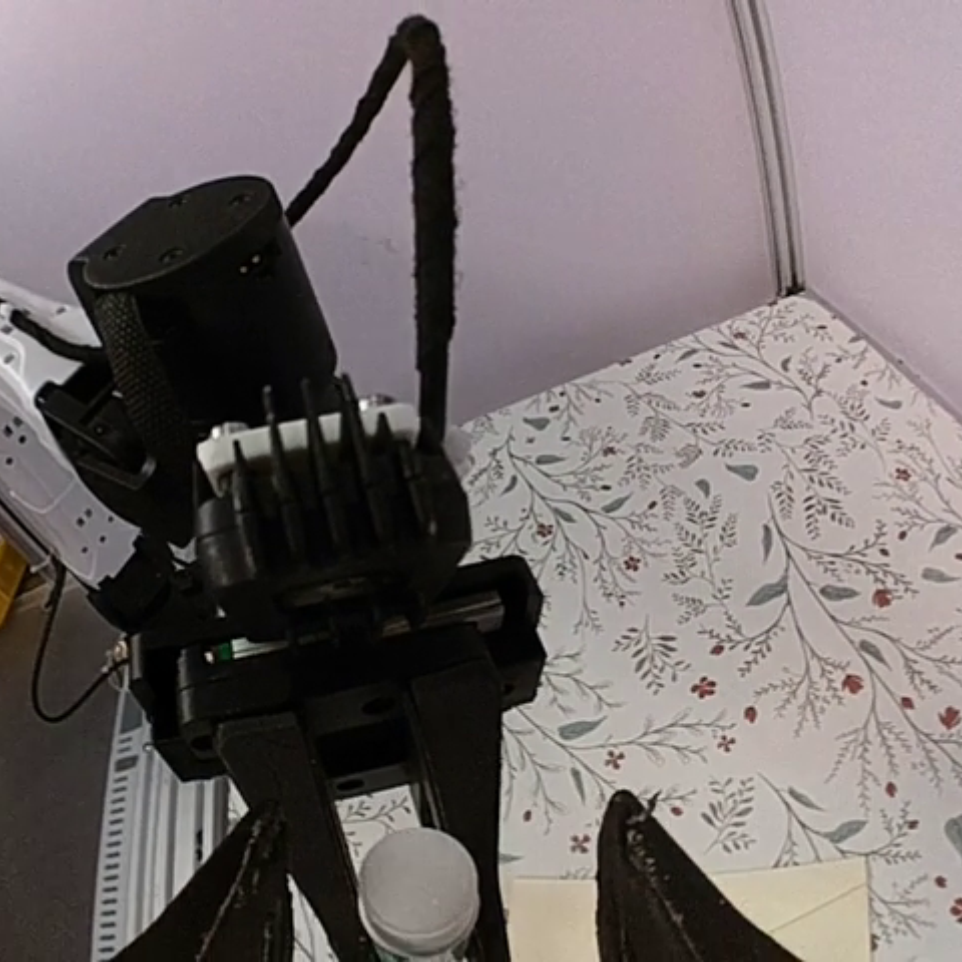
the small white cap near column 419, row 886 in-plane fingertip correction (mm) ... left: 3, down: 10
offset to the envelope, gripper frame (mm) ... right: 216, down: 261, forward: 100
